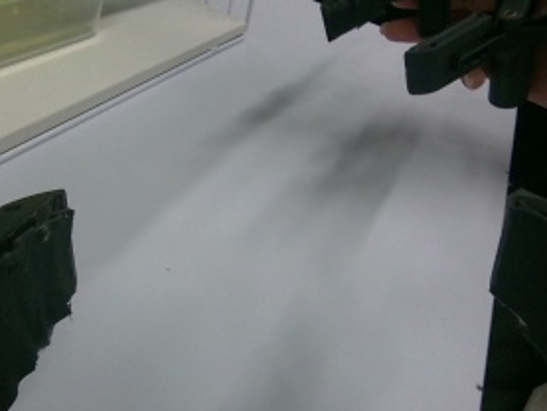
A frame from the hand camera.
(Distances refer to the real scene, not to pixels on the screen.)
Query: Please give distance of the spot at x=544, y=22 from the spot at x=107, y=384.
Result: roughly 231 millimeters
Query: Please give distance of the spot at x=332, y=206 from the spot at x=534, y=230.
Result: roughly 174 millimeters
Query: Please give distance of the spot at x=395, y=394 from the spot at x=376, y=346.
Result: roughly 21 millimeters
Query: Depth-wise, which is further back, the spot at x=397, y=321 or the spot at x=332, y=206?
Result: the spot at x=332, y=206
Query: what is distance of the spot at x=395, y=394 to the camera
Result: roughly 182 millimeters
Query: Is the spot at x=376, y=346 less than 91 millimeters out from the lens? Answer yes or no.
Result: no
Query: From the camera, how far is the spot at x=534, y=230?
Result: roughly 84 millimeters
